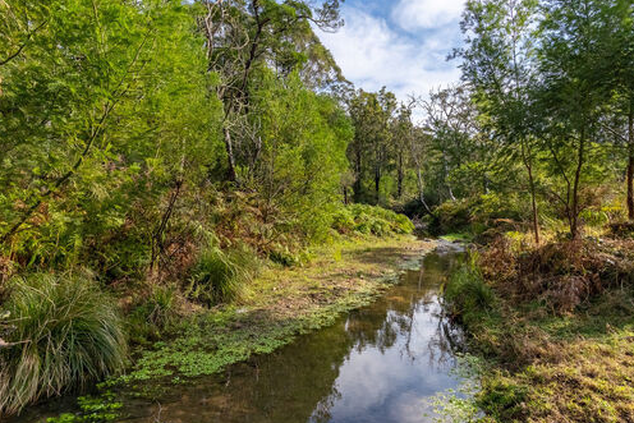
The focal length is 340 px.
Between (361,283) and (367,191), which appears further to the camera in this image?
(367,191)

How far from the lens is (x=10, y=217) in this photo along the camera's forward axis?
3423 mm

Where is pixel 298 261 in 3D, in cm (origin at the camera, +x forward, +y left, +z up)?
(975, 53, -139)

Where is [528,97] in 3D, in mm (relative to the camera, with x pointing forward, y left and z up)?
(6542, -4062, 2202)

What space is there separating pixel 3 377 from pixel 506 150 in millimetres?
8668

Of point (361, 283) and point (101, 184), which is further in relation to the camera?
point (361, 283)

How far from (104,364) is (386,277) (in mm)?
6970

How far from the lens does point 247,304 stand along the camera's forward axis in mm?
6509

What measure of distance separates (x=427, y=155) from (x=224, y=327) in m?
26.4

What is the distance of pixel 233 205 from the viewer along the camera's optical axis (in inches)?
338

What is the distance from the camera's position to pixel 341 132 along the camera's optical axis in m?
17.4

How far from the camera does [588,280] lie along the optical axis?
208 inches

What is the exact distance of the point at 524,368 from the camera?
12.6ft

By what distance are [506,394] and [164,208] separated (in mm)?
5379

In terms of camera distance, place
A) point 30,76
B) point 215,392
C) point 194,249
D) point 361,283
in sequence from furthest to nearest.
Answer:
point 361,283, point 194,249, point 215,392, point 30,76

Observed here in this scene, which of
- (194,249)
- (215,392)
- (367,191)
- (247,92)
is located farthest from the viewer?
(367,191)

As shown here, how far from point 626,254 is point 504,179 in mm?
3319

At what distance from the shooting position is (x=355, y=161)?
1206 inches

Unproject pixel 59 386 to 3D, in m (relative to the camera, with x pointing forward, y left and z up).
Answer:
(3.38, 2.51, -1.69)

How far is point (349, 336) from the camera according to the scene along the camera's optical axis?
5.56 metres

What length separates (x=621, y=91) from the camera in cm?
557

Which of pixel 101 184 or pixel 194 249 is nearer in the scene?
pixel 101 184

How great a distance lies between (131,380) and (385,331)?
12.5 ft
